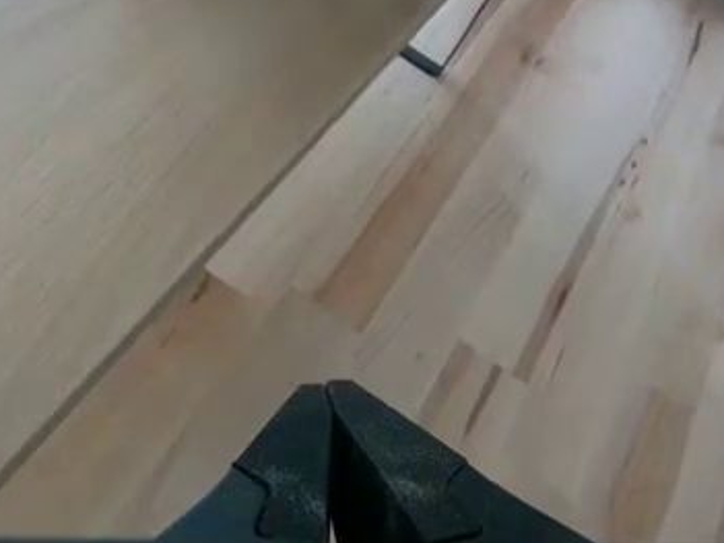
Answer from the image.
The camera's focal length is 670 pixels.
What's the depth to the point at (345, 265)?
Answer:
359 mm
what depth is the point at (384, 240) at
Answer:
376 mm
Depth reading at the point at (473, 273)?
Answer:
387 mm
